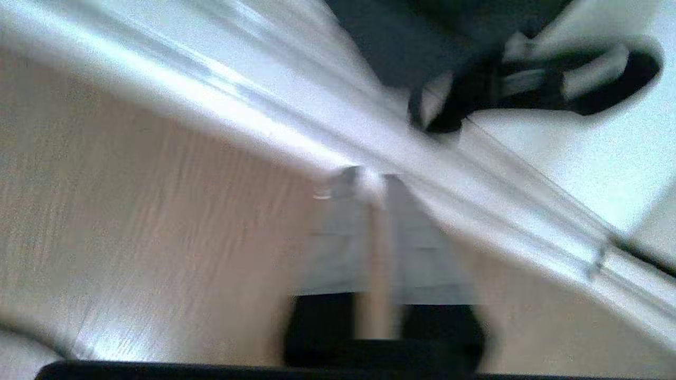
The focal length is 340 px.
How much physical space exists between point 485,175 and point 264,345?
1.102 ft

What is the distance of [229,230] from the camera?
350 millimetres

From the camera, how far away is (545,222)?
1.503ft

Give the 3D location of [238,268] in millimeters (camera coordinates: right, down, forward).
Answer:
(-111, 82, 371)

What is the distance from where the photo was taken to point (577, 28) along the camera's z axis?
0.33 metres

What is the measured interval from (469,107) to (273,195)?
20.4cm

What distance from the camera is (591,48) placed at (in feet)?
1.11

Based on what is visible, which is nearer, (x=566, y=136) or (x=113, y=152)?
(x=113, y=152)

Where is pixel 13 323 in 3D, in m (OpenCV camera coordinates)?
(-0.288, 0.114, 0.297)

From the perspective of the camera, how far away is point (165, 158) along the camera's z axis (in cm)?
29.8

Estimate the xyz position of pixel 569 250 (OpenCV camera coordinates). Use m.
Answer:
(0.345, 0.086, 0.510)

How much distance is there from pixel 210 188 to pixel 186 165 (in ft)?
0.10

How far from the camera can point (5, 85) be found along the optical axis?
237 mm

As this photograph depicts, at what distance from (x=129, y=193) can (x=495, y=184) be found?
1.230 feet

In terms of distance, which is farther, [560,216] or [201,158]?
[560,216]

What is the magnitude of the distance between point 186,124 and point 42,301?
20.6 cm

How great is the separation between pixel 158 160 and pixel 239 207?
3.42 inches

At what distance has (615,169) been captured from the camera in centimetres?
45.8

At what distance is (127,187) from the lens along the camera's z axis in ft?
0.97

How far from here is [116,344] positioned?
346 millimetres
